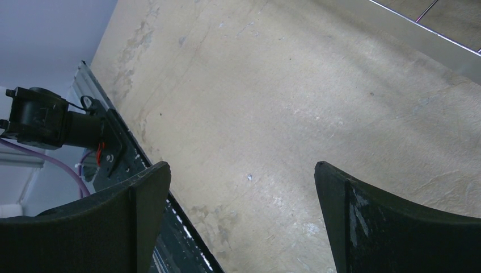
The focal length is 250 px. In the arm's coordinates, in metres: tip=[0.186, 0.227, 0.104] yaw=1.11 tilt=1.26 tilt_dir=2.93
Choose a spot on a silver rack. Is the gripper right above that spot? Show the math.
Silver rack: pixel (460, 57)
Going straight down, the gripper lands at: (309, 179)
Error right in the picture ~ 0.119 m
Error up in the picture ~ 0.075 m
Picture right, in the arm's axes = (cos(yaw), sin(yaw)) = (cos(1.11), sin(1.11)) = (0.445, 0.896)
Picture up, in the arm's axes = (-sin(yaw), cos(yaw)) = (-0.896, 0.445)
Move = error right * picture right + error up * picture up = 0.119 * (0.445, 0.896) + 0.075 * (-0.896, 0.445) = (-0.014, 0.140) m
New position = tip + move = (0.186, 0.227) + (-0.014, 0.140) = (0.172, 0.367) m
Length of the move = sqrt((-0.014)**2 + 0.140**2) = 0.141 m
Lined up (within 0.02 m)? 0.141 >= 0.02, so no
